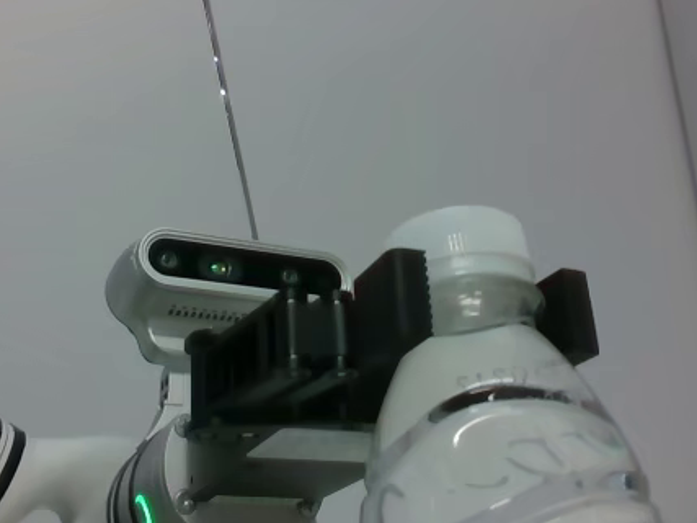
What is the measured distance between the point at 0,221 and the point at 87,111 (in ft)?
0.336

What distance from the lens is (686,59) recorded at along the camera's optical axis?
80.8 cm

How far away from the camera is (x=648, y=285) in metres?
0.823

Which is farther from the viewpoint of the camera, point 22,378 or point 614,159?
point 614,159

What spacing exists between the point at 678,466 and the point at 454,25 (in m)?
0.400

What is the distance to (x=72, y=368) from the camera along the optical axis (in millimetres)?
722

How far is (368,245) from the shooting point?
2.537 ft

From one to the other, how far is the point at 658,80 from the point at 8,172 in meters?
0.520

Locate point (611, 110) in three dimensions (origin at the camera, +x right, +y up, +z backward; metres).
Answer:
(0.212, 0.122, -0.820)

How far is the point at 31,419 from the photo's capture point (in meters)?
0.715

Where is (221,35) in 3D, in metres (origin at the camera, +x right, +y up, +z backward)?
(-0.097, 0.172, -0.751)

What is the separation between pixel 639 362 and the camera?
81.9cm

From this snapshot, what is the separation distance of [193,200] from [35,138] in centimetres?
12.3

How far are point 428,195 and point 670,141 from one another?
209 millimetres

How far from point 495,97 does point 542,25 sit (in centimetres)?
7.1

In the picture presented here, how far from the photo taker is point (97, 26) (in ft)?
2.393

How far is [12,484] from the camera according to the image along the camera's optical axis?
1.287ft

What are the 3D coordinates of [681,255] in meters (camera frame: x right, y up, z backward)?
(0.272, 0.004, -0.830)

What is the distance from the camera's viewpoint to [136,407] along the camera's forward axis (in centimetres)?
73.1
